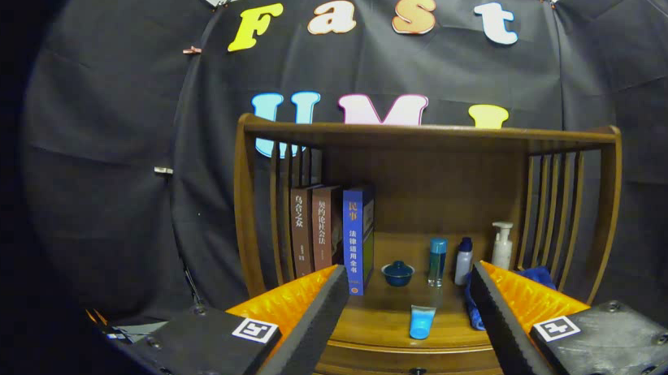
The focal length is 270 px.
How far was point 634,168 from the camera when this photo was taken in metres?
0.425

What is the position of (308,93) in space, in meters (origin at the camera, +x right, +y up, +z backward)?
(-0.119, 0.418, -1.002)

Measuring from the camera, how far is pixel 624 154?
0.467 meters

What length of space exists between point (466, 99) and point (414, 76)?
224 millimetres

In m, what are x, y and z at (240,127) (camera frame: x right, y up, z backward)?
(-0.138, 0.090, -0.356)

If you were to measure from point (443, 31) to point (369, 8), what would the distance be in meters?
0.363

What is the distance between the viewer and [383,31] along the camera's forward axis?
90.7 cm

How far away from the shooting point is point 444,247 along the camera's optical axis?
52.0 centimetres

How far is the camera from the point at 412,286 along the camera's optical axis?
0.561 metres

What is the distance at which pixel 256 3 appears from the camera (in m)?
1.086

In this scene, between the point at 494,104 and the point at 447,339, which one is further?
the point at 494,104

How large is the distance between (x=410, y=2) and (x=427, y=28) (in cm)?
20.4

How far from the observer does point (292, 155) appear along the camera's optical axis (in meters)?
0.511

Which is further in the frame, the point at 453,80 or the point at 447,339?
the point at 453,80

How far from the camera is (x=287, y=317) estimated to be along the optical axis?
0.321 ft

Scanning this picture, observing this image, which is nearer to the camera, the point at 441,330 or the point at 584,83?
the point at 441,330

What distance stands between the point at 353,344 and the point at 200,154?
1.126 m

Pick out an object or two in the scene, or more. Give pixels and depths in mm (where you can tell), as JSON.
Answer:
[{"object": "wooden cabinet", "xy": [420, 243], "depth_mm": 635}, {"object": "dark cap", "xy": [466, 245], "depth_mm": 520}, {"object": "drawer", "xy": [416, 361]}, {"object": "bench", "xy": [388, 316], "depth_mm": 442}, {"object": "top shelf", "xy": [428, 135], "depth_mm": 306}, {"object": "blue cloth", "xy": [538, 277]}]
